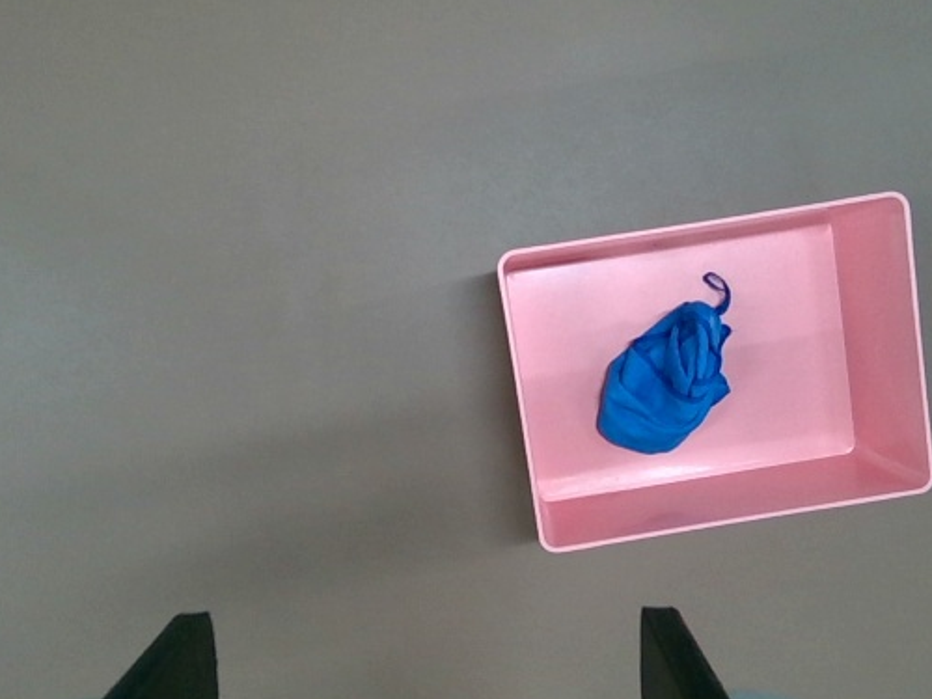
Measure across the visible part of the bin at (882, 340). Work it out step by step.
Actual size ≈ 33.4 cm
Edges: (518, 404), (922, 342)
Size in the image = √((922 - 518)² + (404 - 342)²) = 409 px
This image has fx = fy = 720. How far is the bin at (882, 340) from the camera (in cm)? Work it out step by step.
Depth = focal length · actual size / size in the image = 720 · 33.4 / 409 = 58.8 cm
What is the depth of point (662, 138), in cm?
63.8
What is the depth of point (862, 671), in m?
0.69
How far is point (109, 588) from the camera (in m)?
0.68
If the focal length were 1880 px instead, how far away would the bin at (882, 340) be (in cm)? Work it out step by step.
Depth = focal length · actual size / size in the image = 1880 · 33.4 / 409 = 153.5 cm
